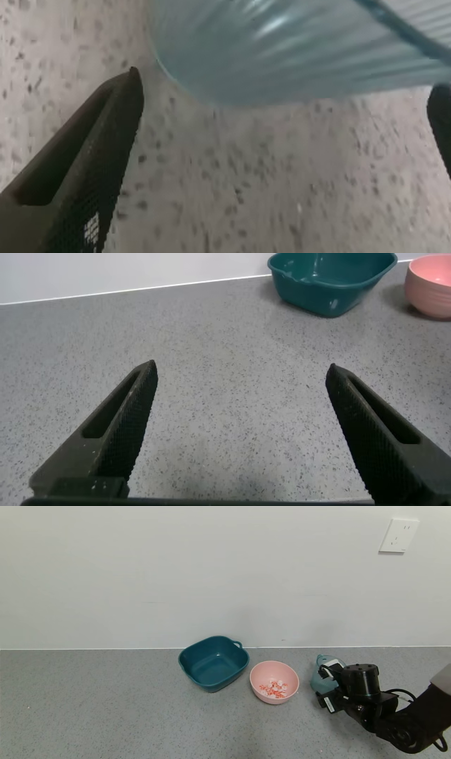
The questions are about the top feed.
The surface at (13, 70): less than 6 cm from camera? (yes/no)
No.
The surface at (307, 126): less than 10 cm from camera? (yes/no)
No.
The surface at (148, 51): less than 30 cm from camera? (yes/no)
Yes.
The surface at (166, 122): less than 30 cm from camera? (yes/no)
Yes.
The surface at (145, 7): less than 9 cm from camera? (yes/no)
No.
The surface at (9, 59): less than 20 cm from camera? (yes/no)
Yes.
